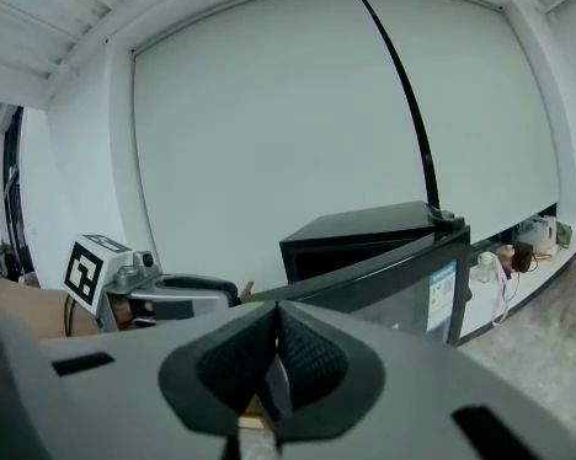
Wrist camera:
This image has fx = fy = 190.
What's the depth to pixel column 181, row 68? It's about 848 mm away.
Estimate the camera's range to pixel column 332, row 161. Around 934 mm.
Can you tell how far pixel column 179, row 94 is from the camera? That's 889 mm.
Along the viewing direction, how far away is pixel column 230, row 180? Close to 982 mm.
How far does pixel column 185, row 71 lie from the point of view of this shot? Approximately 854 mm.
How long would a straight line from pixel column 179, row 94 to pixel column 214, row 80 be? Around 261 mm, point to point.
